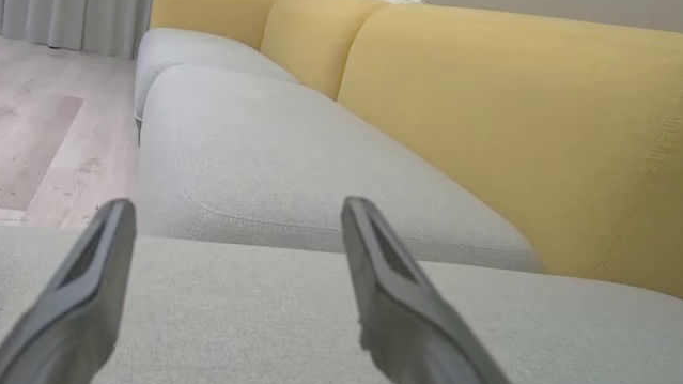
- farther of pixel (6, 28) and pixel (161, 308): pixel (6, 28)
- pixel (257, 16) or pixel (496, 72) nearer camera: pixel (496, 72)
- pixel (246, 8) camera depth: 268 cm
- pixel (588, 36) camera distance: 93 cm
- distance camera to pixel (418, 162): 105 cm
- 3D distance between pixel (418, 162) and pixel (6, 28): 322 cm
- pixel (257, 16)–pixel (246, 8) distance: 7 cm
- distance pixel (161, 308) to pixel (496, 72): 89 cm
